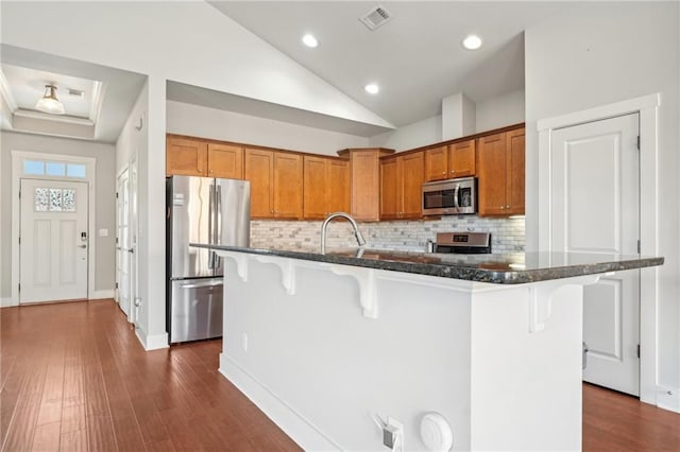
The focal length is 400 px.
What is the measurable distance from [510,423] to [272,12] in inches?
165

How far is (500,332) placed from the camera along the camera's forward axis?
1.31m

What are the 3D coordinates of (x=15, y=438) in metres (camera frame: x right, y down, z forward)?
(-1.80, 1.18, 2.20)

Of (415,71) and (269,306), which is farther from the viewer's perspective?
(415,71)

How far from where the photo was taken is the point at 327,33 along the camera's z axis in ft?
13.9

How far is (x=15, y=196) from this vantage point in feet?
20.0

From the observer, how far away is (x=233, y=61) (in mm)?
4438

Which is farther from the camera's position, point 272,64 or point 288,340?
point 272,64

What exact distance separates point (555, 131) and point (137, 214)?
4.35 metres

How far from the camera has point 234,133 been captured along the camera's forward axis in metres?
5.36

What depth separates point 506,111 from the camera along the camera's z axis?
4629 millimetres

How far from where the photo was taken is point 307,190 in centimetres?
556

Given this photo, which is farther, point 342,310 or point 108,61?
point 108,61

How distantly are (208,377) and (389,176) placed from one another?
361 centimetres

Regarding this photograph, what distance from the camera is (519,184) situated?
401 centimetres

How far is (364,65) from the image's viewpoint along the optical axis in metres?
4.66

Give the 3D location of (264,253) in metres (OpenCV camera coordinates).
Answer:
(-0.40, 0.14, 2.08)

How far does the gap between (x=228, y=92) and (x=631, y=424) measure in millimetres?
4529

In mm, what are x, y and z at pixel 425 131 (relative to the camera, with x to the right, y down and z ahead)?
(1214, -1350, 5617)

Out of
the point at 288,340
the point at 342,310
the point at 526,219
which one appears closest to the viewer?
the point at 342,310

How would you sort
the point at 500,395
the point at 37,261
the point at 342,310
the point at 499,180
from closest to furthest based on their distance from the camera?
the point at 500,395 → the point at 342,310 → the point at 499,180 → the point at 37,261

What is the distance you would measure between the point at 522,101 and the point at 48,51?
4.69 m

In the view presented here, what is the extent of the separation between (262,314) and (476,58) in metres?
3.36
